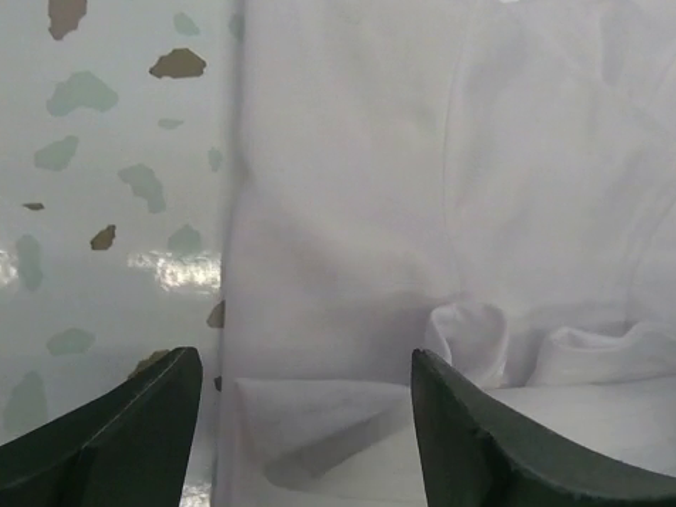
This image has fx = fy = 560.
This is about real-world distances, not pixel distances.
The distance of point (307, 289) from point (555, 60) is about 16.3cm.
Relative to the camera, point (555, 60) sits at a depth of 26.2cm.
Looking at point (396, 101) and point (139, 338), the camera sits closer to point (139, 338).
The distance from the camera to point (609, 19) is 27.6cm.
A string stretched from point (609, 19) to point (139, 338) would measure 26.4cm.
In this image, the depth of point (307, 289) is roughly 20.9cm.
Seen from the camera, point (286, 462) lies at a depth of 19.6cm.
